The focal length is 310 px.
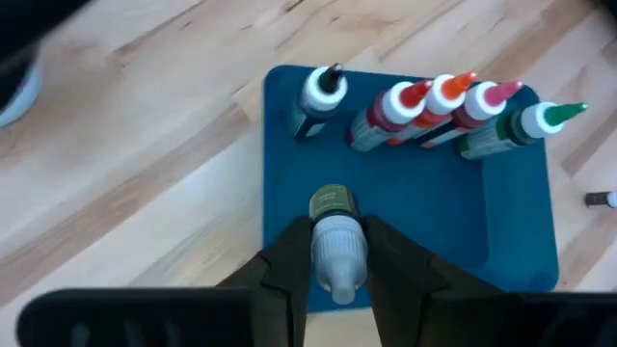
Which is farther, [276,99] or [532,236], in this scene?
[532,236]

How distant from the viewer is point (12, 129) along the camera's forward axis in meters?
0.257

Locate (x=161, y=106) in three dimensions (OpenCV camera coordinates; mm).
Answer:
(-136, -64, 283)

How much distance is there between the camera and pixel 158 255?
0.267 m

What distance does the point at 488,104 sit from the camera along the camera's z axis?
23.4 centimetres

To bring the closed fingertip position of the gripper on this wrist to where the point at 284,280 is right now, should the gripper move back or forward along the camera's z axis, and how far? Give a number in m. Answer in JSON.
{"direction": "back", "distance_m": 0.046}

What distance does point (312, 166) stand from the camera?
30.4 cm

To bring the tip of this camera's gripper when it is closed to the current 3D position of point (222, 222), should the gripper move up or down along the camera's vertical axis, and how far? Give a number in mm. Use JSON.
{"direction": "down", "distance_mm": 22}

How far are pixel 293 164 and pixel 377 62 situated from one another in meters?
0.146

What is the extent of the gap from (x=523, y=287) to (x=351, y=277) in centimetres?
27.2

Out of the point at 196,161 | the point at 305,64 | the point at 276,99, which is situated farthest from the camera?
the point at 305,64

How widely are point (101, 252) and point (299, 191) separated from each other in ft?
0.577

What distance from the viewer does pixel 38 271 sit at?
248 millimetres

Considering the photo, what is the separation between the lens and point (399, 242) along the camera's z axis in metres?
0.082

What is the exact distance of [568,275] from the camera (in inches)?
13.78

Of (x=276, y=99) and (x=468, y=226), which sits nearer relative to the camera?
(x=276, y=99)

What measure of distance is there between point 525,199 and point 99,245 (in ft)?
1.261

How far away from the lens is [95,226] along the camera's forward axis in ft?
0.854

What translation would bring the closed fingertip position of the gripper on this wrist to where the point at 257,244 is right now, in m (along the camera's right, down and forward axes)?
(-0.059, 0.043, 0.176)

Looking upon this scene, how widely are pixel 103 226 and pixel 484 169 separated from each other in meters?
0.377

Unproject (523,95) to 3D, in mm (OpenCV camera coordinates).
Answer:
(200, -76, 290)

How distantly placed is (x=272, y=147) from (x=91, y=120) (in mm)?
159

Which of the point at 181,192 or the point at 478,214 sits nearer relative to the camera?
the point at 181,192

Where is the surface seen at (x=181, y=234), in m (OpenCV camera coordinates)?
(-0.113, 0.051, 0.273)

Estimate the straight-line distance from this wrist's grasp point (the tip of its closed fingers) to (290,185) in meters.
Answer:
0.190

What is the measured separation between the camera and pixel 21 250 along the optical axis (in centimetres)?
24.7

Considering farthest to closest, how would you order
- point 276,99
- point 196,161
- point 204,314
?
point 196,161 → point 276,99 → point 204,314
